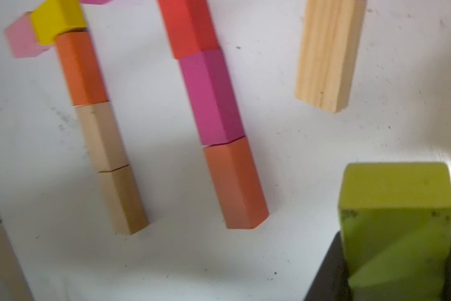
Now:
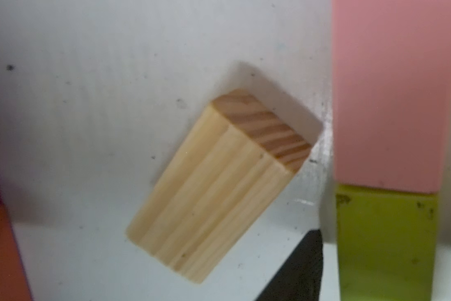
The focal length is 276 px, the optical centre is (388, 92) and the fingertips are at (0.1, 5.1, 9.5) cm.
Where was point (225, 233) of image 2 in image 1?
[335, 63]
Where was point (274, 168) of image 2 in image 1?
[344, 1]
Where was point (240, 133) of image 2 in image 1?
out of view
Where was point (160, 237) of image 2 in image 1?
[308, 86]
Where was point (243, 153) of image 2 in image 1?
[328, 2]
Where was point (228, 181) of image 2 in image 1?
[327, 25]
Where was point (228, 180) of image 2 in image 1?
[327, 24]
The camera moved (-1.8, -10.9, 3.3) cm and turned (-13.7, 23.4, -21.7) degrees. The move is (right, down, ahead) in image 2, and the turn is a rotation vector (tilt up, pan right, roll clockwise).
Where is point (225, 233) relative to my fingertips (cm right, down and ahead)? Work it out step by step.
Same point in image 1: (335, 63)
Lens distortion: small
Corrected for the turn = (335, 63) rotated by (13.7, -23.4, 21.7) degrees = (228, -66)
Shift in y = -66 - 233 = -299 px
Pixels from centre = -66 - 92 = -158 px
Depth = (focal length × move down - pixels from centre × move ahead) / shift = (276 × (-10.9) - (-158) × 3.3) / (-299) = (-3008.4 - (-521.4)) / (-299) = -2487 / (-299) = 8.3 cm
Right of the camera ≈ -4.9 cm
Down from the camera ≈ 4.0 cm
From the fingertips = (right, down, depth) - fingertips = (-4.9, 4.0, 8.3) - (0.1, 5.1, 9.5) = (-5.0, -1.1, -1.2) cm
Between the fingers? maybe
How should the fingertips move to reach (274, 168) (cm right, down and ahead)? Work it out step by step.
Same point in image 1: (344, 1)
Lens distortion: small
Corrected for the turn = (344, 1) rotated by (13.7, -23.4, 21.7) degrees = (266, -139)
Shift in y = -139 - 168 = -307 px
Pixels from centre = -139 - 92 = -231 px
Depth = (focal length × move down - pixels from centre × move ahead) / shift = (276 × (-10.9) - (-231) × 3.3) / (-307) = (-3008.4 - (-762.3)) / (-307) = -2246.1 / (-307) = 7.3 cm
Right of the camera = (x - centre x) × depth / focal length = (274 - 388) × 7.3 / 276 = -3.0 cm
Down from the camera = (y - centre y) × depth / focal length = (168 - 92) × 7.3 / 276 = 2.0 cm
From the fingertips = (right, down, depth) - fingertips = (-3.0, 2.0, 7.3) - (0.1, 5.1, 9.5) = (-3.1, -3.1, -2.2) cm
Between the fingers? no
